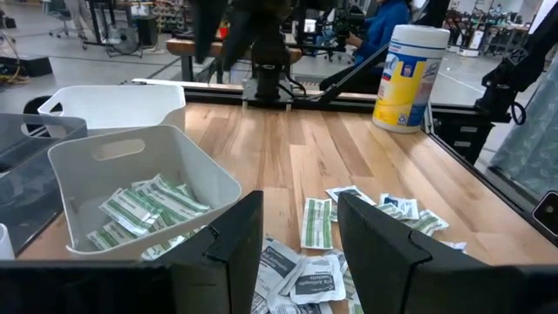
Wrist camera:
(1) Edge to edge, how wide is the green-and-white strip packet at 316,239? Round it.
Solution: I'd say 3 cm.
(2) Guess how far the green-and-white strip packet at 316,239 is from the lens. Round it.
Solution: Maybe 32 cm.
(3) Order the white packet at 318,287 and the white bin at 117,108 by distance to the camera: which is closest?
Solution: That's the white packet.
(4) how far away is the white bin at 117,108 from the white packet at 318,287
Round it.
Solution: Roughly 44 cm.
